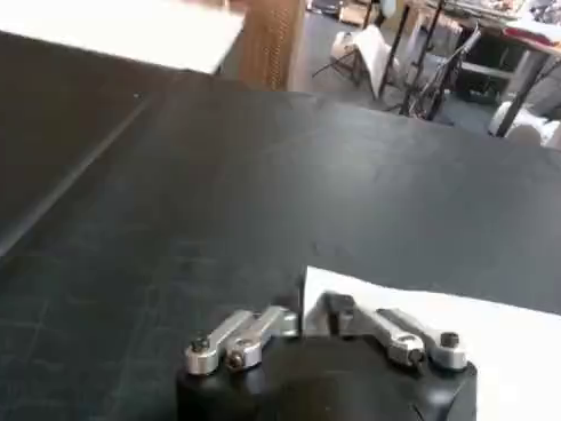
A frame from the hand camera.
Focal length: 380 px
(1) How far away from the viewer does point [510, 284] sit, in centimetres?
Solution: 27.7 cm
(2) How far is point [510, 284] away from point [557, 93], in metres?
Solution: 3.210 m
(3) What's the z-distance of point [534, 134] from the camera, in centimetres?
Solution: 263.2 cm
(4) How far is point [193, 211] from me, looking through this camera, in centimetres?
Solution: 27.8 cm
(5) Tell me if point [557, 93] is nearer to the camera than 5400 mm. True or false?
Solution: true
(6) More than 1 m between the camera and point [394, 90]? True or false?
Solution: true
